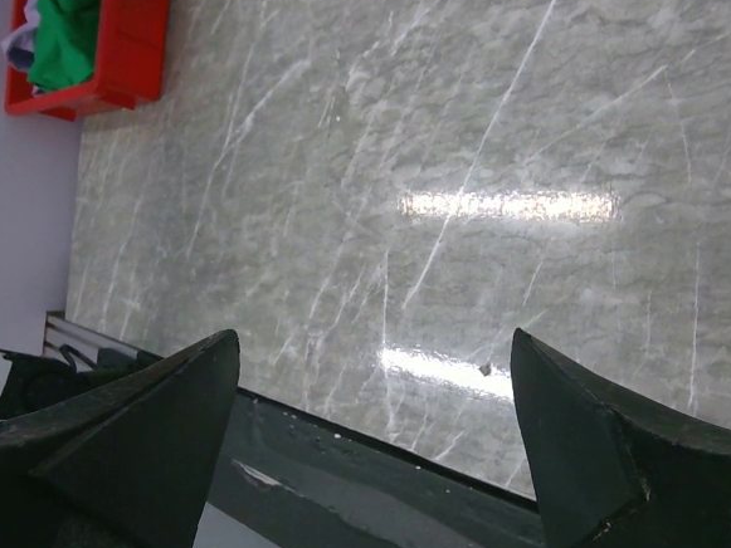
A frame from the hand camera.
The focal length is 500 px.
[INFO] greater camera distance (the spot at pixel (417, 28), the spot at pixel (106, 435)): The spot at pixel (417, 28)
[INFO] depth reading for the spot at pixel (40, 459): 0.07 m
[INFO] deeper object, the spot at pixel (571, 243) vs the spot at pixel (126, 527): The spot at pixel (571, 243)
